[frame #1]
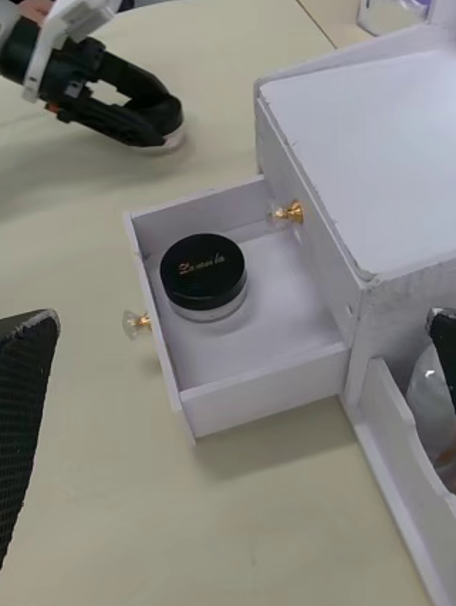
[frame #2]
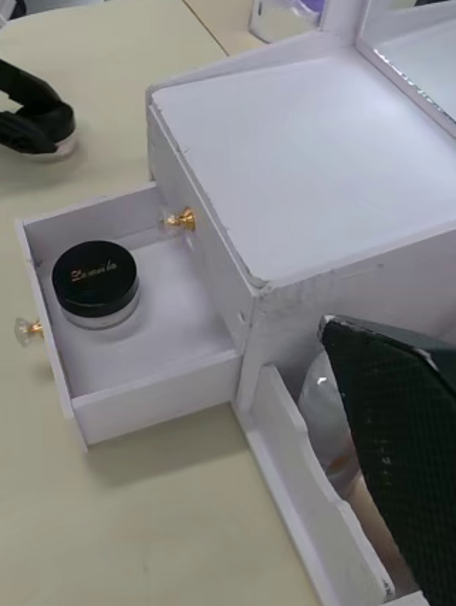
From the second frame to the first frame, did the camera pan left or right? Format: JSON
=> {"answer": "left"}
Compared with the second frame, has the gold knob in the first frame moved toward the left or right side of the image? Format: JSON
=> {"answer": "right"}
